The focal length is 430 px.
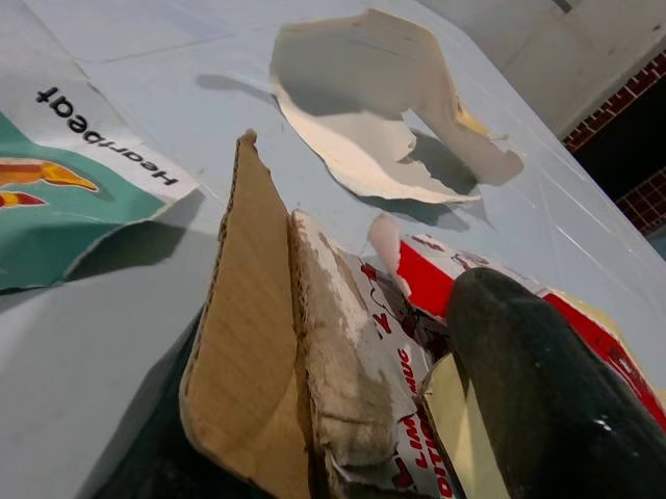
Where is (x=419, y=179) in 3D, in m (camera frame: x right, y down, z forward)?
(0.040, -0.037, 0.212)

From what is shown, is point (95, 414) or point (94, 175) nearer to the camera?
point (95, 414)

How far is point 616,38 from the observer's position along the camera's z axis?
81.8cm

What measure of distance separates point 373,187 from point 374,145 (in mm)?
29

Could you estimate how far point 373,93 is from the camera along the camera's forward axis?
0.204 m

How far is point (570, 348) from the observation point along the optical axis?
0.066 m

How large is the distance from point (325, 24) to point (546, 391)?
165 mm

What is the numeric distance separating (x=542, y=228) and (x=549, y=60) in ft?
2.323

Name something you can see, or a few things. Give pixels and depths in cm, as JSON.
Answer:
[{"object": "teal wrapper", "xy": [61, 208], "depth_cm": 8.7}]

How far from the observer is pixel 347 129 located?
201mm

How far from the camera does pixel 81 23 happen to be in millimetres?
157

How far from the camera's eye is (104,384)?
8.1 cm

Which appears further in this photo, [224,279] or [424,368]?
[424,368]

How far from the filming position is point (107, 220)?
9.1 centimetres

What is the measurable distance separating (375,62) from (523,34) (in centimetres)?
75.6

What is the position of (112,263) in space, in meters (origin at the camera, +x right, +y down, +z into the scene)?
(-0.052, 0.002, 0.096)

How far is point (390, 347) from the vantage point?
0.328ft

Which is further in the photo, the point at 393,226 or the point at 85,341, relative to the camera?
the point at 393,226
